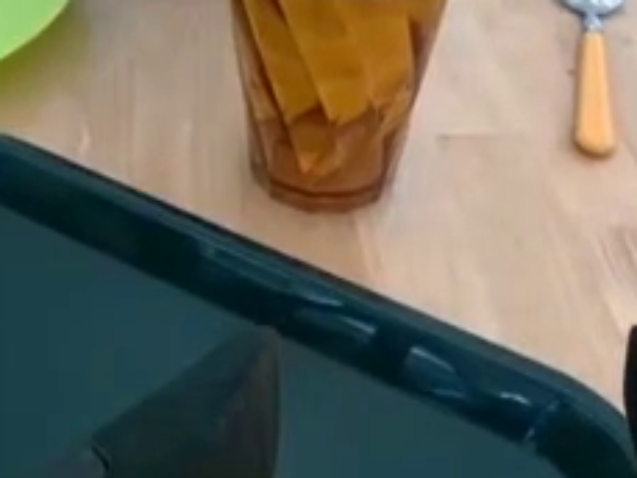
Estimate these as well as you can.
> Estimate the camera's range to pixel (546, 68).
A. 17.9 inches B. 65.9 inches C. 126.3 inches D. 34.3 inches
A
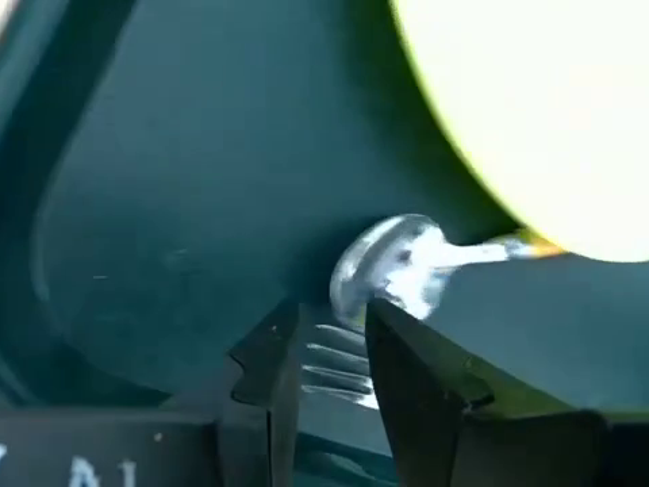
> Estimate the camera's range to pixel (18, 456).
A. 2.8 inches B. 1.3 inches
B
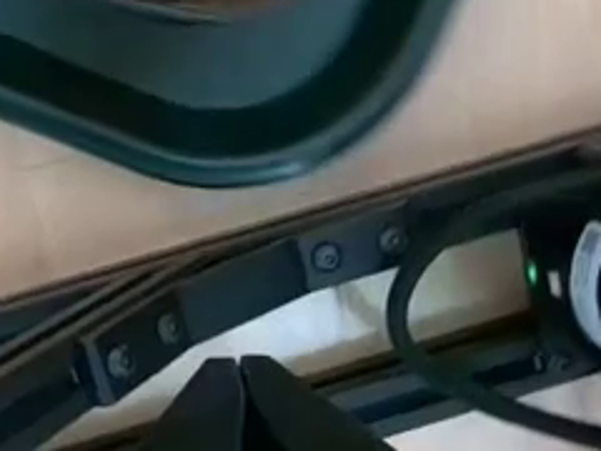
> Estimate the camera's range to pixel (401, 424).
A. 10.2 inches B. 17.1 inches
A
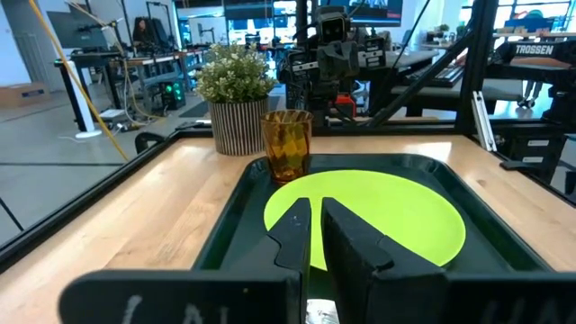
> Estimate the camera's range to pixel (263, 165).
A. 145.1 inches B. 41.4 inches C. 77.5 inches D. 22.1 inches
D
